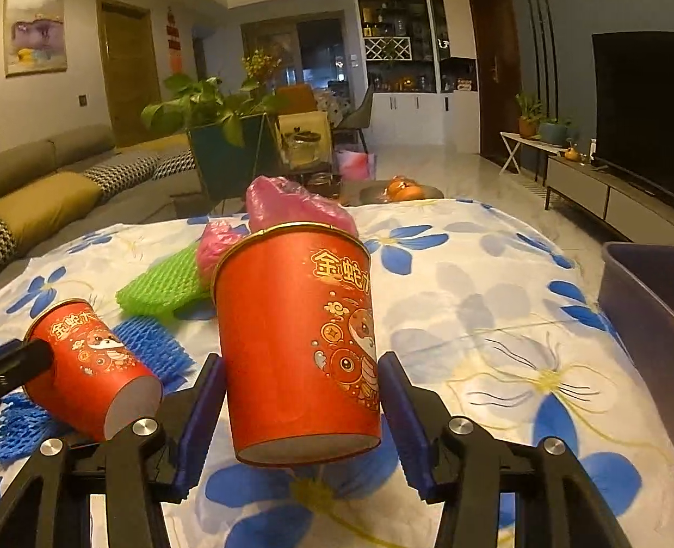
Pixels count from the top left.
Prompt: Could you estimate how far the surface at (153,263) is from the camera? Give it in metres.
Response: 0.34

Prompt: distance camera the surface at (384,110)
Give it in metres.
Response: 4.25

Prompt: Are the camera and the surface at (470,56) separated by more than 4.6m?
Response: Nope.

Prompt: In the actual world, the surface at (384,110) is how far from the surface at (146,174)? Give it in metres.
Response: 3.50

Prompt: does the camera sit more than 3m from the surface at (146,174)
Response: Nope.

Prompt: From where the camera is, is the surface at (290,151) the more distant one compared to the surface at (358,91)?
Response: Nope.

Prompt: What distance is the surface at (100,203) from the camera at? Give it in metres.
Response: 1.42

